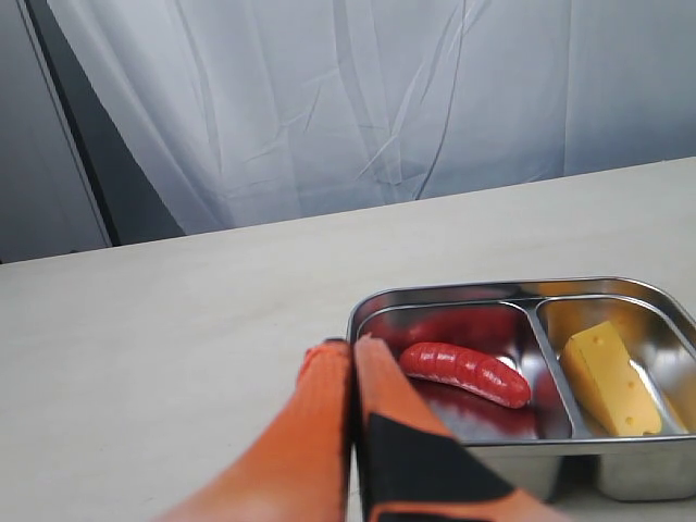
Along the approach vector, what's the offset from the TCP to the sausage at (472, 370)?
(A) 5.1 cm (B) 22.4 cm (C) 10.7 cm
B
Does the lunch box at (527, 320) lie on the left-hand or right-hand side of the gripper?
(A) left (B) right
B
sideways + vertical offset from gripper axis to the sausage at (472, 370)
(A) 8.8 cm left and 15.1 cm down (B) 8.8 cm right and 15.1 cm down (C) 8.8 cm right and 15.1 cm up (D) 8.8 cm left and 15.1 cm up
B
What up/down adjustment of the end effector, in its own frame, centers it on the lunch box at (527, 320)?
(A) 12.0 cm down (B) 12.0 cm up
A
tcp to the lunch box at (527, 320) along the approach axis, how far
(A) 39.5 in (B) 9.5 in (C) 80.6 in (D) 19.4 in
B
